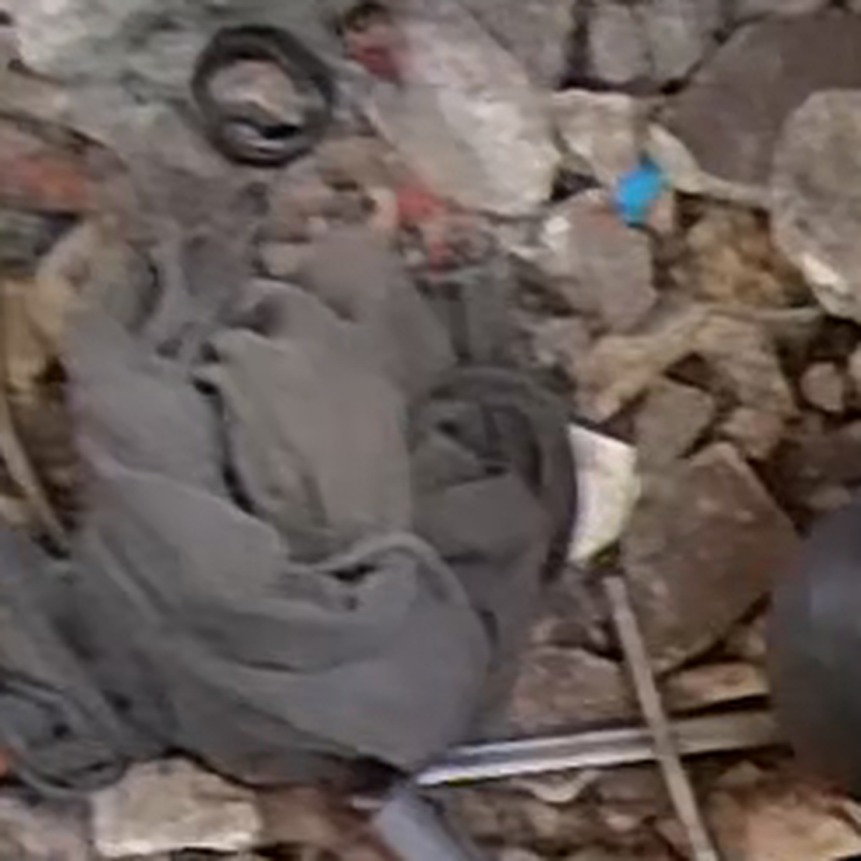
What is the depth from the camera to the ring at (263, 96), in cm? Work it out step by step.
Edge pixels: (263, 23), (263, 170)
Actual size parallel to the image plane ≈ 5.2 cm
Apparent size = 170 - 23 = 147 px
Focal length ≈ 2010 px
Distance = focal length × actual size / apparent size = 2010 × 5.2 / 147 = 71.1 cm
